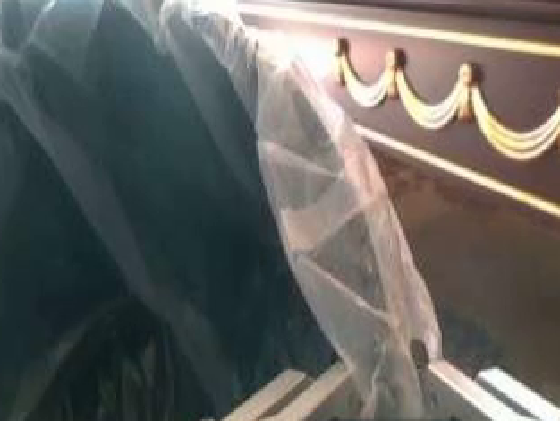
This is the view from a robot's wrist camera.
Q1. Now find how far pixel 428,8 is from pixel 381,42.
[A] 149 mm
[B] 80 mm
A1. B

Q2. Please tell me the depth of pixel 312,9 as seen from the camera.
[A] 733 mm
[B] 1349 mm
A2. A

Q3. Could you tell me how far apart pixel 212,99 and pixel 331,47 really are?
[A] 509 mm
[B] 2125 mm
[C] 1040 mm
A3. A

